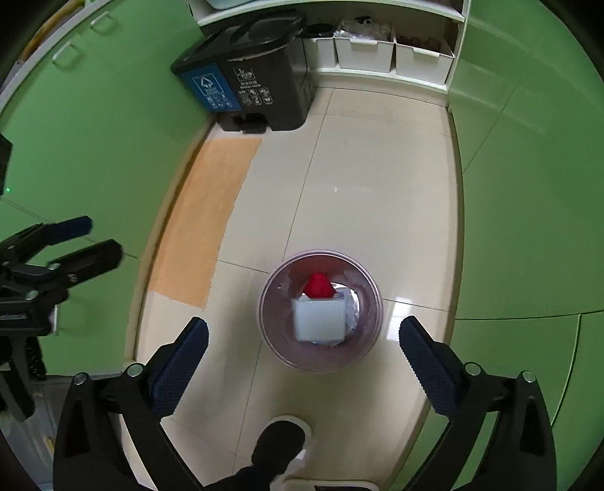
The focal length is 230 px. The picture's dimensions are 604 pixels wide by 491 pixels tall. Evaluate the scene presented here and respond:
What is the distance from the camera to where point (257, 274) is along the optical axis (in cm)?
62.4

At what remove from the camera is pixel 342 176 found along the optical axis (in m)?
0.648

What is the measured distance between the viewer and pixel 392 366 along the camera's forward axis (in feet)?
1.648

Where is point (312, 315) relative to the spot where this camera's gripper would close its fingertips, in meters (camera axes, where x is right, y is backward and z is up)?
(0.015, -0.361, -0.091)

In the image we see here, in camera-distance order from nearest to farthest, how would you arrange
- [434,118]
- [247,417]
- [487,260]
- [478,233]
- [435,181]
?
1. [487,260]
2. [478,233]
3. [247,417]
4. [435,181]
5. [434,118]

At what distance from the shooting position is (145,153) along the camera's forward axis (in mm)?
547

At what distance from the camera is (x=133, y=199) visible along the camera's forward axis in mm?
559

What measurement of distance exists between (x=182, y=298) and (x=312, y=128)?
0.713 m

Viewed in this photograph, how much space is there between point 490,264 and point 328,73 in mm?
849

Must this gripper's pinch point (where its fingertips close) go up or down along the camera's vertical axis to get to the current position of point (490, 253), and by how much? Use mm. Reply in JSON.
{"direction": "up", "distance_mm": 42}

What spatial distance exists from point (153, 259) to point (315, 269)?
1.989 feet

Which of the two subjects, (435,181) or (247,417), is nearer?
(247,417)

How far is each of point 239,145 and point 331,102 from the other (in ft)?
1.263

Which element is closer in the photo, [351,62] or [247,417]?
[247,417]

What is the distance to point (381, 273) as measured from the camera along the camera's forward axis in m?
0.563

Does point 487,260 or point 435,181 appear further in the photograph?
point 435,181

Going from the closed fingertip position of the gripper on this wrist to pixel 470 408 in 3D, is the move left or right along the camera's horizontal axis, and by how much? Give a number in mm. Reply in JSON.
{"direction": "right", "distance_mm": 50}

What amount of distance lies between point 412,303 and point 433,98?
779 millimetres

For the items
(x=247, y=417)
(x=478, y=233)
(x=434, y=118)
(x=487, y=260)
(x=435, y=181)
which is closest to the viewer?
(x=487, y=260)

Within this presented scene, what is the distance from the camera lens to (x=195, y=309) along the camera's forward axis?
637 mm

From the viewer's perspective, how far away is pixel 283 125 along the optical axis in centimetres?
71.1

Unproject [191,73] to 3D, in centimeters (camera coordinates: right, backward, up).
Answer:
(-34.9, -47.9, 56.3)

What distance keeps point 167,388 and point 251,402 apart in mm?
609

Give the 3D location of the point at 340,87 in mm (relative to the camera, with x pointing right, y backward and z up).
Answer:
(145, -745, 685)

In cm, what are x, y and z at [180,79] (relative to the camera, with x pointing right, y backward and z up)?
(-43.6, -54.3, 62.2)

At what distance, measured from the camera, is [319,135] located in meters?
0.701

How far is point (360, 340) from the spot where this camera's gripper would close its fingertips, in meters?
0.331
